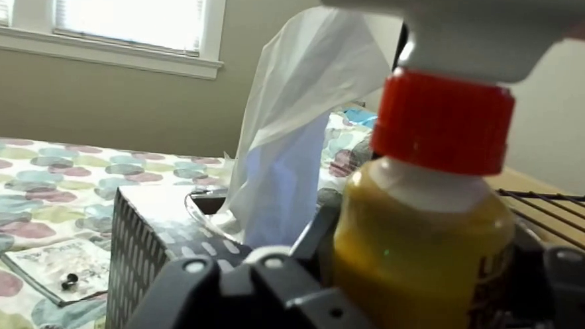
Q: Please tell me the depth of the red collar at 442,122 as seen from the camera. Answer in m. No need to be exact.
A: It's roughly 0.11 meters from the lens.
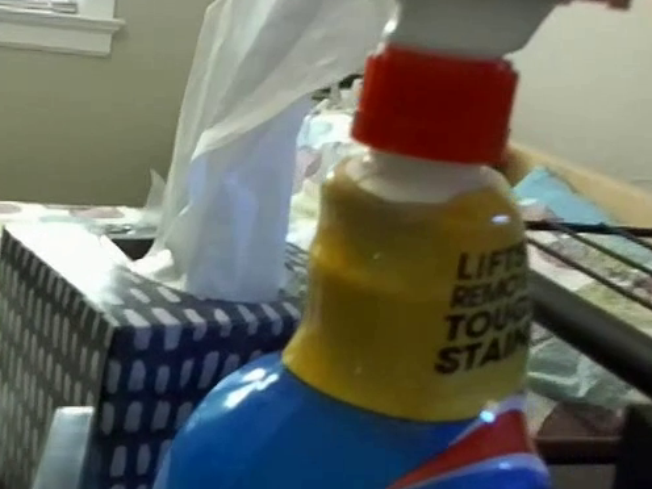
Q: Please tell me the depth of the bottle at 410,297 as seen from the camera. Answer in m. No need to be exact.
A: It's roughly 0.21 meters from the lens.
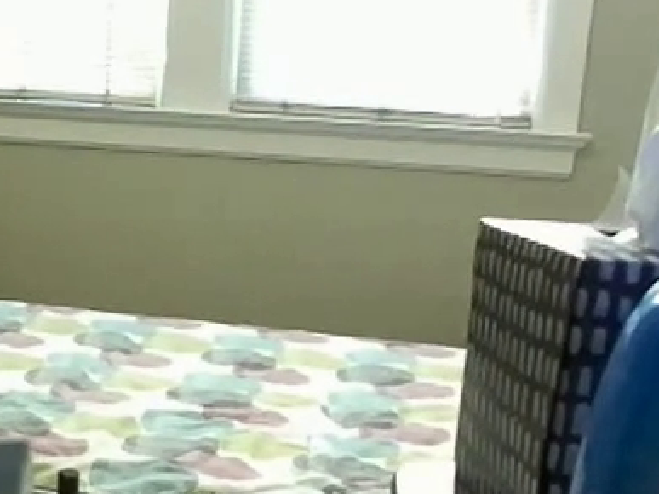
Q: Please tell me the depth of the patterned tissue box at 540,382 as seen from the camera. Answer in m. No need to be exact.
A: It's roughly 0.50 meters from the lens.
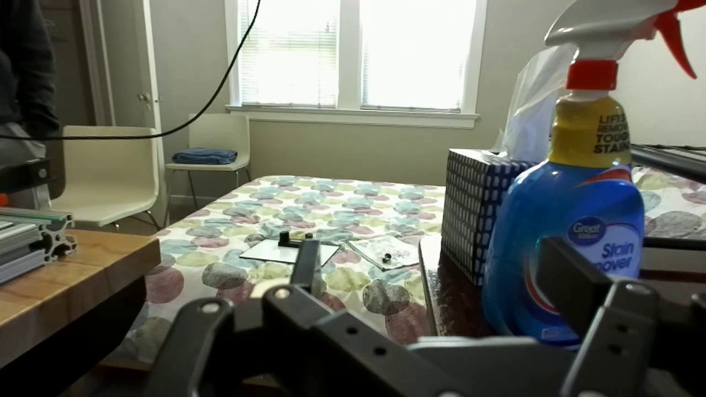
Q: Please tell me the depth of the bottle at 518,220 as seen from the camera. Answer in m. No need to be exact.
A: It's roughly 0.31 meters from the lens.
